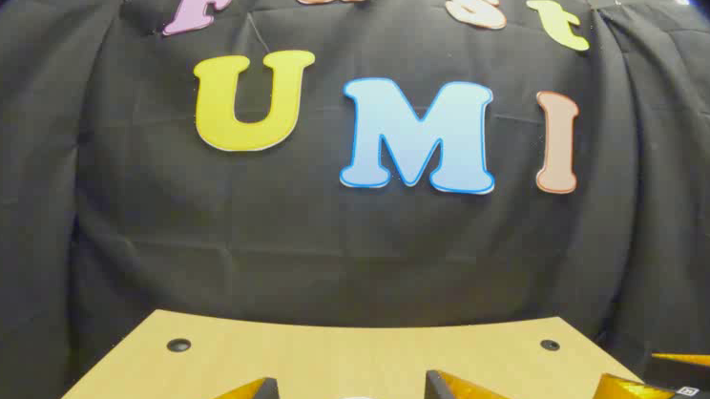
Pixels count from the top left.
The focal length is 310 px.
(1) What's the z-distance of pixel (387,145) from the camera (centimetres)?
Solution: 75.5 centimeters
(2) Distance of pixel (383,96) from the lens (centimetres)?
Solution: 75.5 centimeters
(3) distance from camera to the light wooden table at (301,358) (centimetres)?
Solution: 54.0 centimeters
